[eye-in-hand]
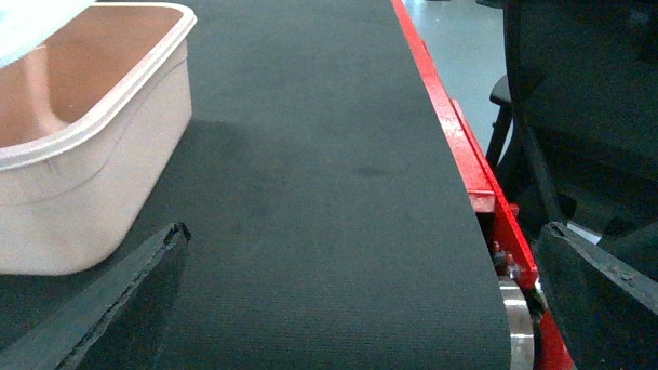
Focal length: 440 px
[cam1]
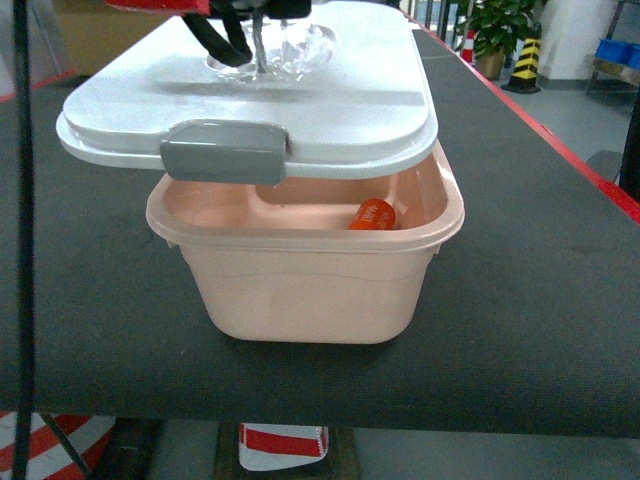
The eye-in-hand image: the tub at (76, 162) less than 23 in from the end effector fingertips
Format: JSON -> {"result": true}
